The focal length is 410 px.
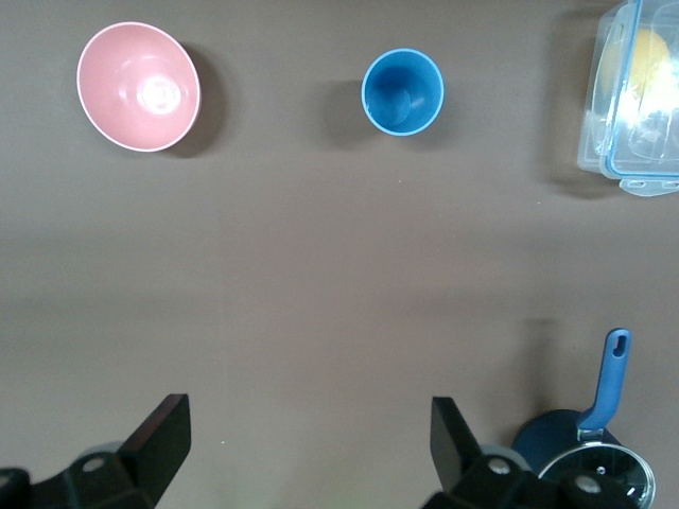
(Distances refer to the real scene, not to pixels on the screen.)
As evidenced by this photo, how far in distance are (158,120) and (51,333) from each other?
0.345 meters

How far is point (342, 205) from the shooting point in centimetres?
54.3

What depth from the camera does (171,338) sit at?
1.920 feet

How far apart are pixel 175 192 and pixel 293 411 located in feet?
1.180

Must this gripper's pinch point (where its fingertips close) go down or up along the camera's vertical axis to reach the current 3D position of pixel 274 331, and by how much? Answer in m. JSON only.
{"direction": "down", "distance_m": 0.048}

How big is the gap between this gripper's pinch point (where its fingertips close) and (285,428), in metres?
0.511

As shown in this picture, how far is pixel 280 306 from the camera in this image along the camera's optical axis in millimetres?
577

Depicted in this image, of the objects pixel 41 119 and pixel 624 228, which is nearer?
pixel 41 119

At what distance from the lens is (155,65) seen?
48.1 cm

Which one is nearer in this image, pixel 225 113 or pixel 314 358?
pixel 225 113

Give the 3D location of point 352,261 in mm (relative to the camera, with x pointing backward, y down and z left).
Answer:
(-562, 7, -14)

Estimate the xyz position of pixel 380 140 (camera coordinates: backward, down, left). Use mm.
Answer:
(-525, -148, -49)

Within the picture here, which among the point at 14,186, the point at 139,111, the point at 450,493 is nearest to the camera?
the point at 450,493

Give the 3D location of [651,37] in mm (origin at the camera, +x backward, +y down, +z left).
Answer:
(-449, -241, -341)

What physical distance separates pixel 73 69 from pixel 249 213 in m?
0.272

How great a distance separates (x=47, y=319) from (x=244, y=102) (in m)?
0.413

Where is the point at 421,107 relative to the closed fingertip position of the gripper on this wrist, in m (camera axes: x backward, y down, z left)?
(-0.304, -0.230, -0.102)

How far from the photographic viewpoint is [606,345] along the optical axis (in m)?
0.493

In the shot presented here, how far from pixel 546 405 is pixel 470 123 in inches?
17.27

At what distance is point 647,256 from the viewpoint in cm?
57.0

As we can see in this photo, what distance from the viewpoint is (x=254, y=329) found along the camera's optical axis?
23.00 inches

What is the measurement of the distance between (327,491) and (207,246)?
1.428 ft

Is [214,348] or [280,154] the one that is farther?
[214,348]

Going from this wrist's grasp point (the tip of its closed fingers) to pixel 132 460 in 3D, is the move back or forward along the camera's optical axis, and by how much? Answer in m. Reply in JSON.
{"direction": "back", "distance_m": 0.051}

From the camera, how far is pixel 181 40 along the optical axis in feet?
1.612

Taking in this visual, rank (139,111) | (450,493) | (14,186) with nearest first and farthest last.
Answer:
1. (450,493)
2. (139,111)
3. (14,186)

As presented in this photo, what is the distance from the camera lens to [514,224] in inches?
21.85
